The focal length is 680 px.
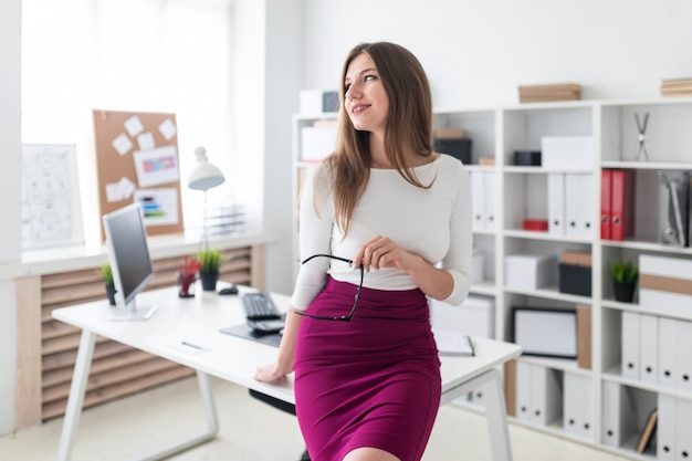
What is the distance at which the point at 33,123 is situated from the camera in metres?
3.55

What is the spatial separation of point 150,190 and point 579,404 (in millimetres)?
2550

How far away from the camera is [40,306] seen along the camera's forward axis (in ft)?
10.6

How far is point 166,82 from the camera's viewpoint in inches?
161

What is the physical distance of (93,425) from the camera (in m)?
3.32

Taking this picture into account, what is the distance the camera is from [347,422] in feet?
5.37

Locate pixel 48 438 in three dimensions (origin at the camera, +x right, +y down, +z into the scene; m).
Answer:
(-1.37, 0.96, 3.15)

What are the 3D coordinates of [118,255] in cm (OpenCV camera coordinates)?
(-85, 9, 255)

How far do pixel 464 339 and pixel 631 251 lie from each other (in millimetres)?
1408

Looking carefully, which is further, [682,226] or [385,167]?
[682,226]

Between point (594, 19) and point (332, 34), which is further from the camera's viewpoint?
point (332, 34)

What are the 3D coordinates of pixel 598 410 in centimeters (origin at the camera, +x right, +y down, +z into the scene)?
(115, 82, 312)

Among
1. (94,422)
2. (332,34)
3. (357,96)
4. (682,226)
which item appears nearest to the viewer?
(357,96)

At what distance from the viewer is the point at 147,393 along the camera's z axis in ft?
12.3

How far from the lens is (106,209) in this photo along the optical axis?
3.71 m

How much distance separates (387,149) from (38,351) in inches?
88.0

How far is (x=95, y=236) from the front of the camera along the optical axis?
3.78 metres

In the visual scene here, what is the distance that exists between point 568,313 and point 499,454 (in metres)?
1.36

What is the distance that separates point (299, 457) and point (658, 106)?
2.25 meters

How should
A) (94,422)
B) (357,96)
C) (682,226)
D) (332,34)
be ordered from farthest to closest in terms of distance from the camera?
1. (332,34)
2. (94,422)
3. (682,226)
4. (357,96)

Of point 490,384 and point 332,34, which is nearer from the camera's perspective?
point 490,384

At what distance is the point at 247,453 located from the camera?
3.03 meters

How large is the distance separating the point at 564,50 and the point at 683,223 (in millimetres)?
1068
